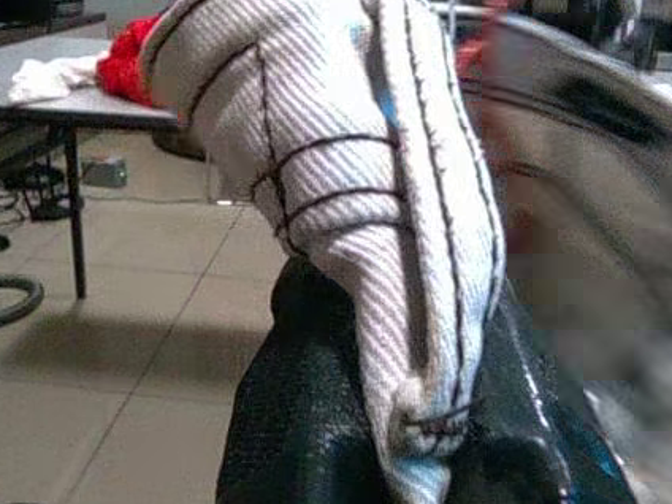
How far is it from pixel (116, 56) over to pixel (16, 102)? Measure in centimeters. Roughly is fine. 16
What distance separates pixel (118, 92) from pixel (108, 61)? Measure in centimeters. Roughly is fine. 6
Can you tell how far pixel (108, 61) is from the camera? Measure in centimeters. Roughly is fine. 96
depth from camera for pixel (16, 102)
Measure in centimeters. Roughly is fine. 90
